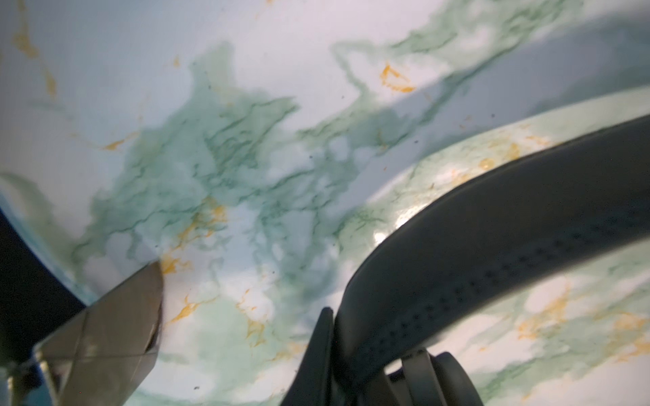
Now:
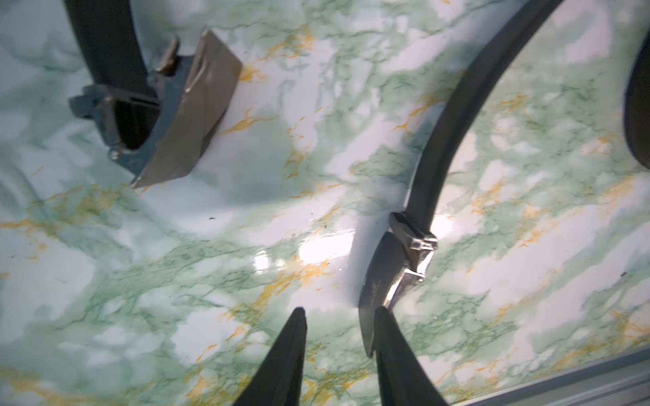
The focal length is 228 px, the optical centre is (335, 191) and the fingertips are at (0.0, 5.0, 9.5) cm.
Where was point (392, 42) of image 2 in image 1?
[333, 177]
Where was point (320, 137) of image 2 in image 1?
[275, 303]
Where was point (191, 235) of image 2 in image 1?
[184, 401]
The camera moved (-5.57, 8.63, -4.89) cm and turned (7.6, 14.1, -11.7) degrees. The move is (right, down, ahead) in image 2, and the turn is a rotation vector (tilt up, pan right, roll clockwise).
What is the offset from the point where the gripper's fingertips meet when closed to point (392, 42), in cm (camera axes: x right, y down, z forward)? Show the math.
In image 1: (333, 177)
Lens distortion: small
Corrected for the turn = (333, 177) rotated by (-7.6, -14.1, 11.7) degrees = (276, 201)
Parallax in y = 201 − 42 = 159 px
Pixels from centre = 201 − 191 = 10 px
Depth = (focal length × move down − pixels from centre × move ahead) / parallax = (228 × 8.63 − 10 × (-4.89)) / 159 = (1967.64 − (-48.9)) / 159 = 2016.54 / 159 = 12.7 cm
Right of the camera ≈ 3.2 cm
Down from the camera ≈ -7.7 cm
Offset = (right, down, depth) − fingertips = (3.2, -7.7, 12.7) − (0.0, 5.0, 9.5) = (3.2, -12.7, 3.2) cm
Is that point where the fingertips would close? no
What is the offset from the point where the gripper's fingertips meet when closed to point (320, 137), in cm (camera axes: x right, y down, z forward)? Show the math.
In image 1: (275, 303)
Lens distortion: small
Corrected for the turn = (275, 303) rotated by (-7.6, -14.1, 11.7) degrees = (171, 336)
Parallax in y = 336 − 137 = 199 px
Pixels from centre = 336 − 191 = 145 px
Depth = (focal length × move down − pixels from centre × move ahead) / parallax = (228 × 8.63 − 145 × (-4.89)) / 199 = (1967.64 − (-709.05)) / 199 = 2676.69 / 199 = 13.5 cm
Right of the camera ≈ -0.9 cm
Down from the camera ≈ -3.0 cm
Offset = (right, down, depth) − fingertips = (-0.9, -3.0, 13.5) − (0.0, 5.0, 9.5) = (-0.9, -8.0, 4.0) cm
Is that point where the fingertips would close? no
